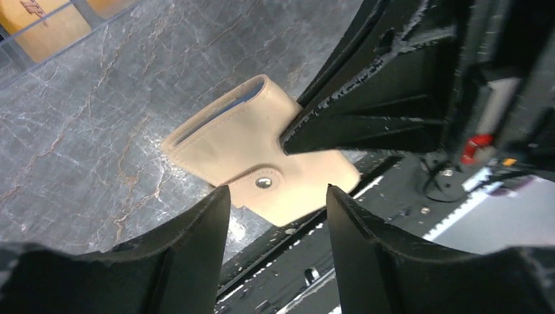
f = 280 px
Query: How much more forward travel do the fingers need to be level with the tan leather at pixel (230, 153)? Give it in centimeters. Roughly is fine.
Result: That'd be 2 cm.
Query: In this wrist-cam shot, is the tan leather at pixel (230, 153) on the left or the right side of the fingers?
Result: Left.
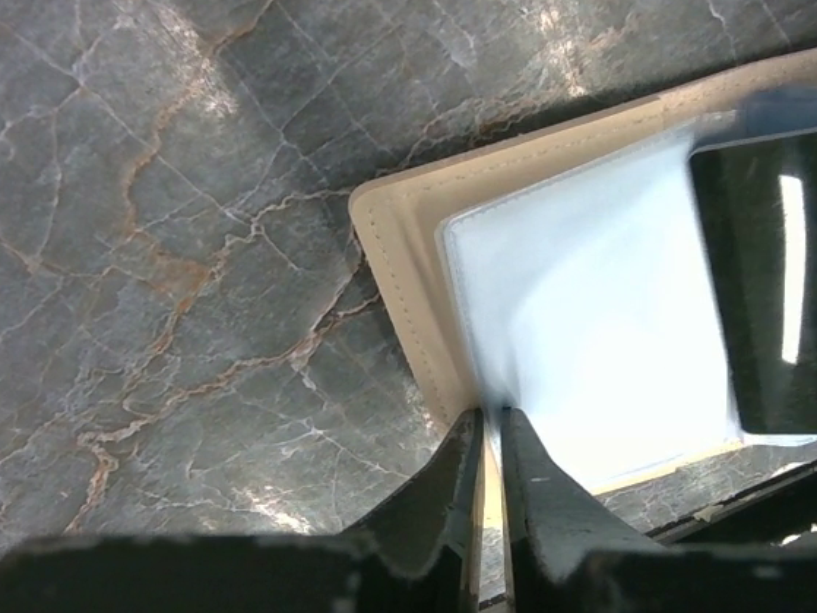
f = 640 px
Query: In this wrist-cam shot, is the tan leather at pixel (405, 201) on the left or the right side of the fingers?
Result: Left.
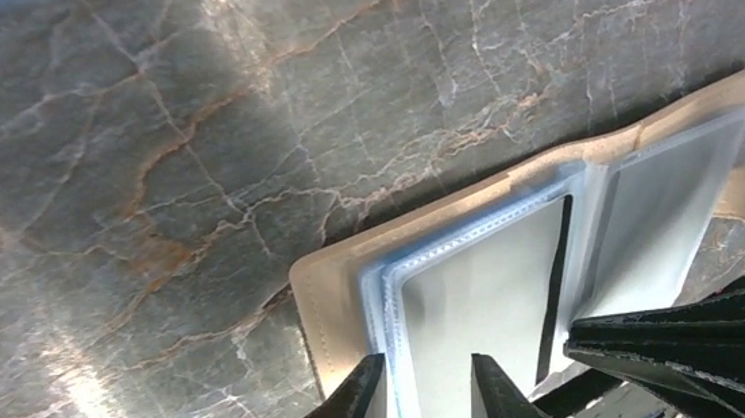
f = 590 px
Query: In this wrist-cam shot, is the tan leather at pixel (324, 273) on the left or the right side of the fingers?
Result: Left.
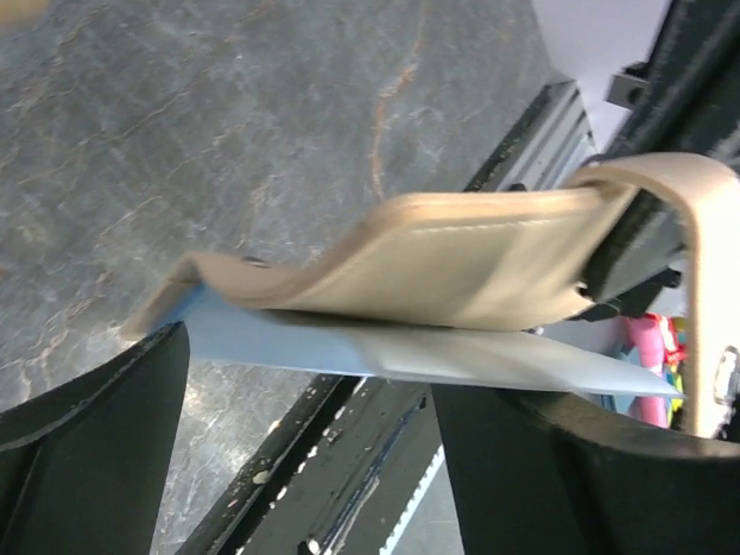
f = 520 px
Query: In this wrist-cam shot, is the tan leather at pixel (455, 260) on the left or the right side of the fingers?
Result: Right.
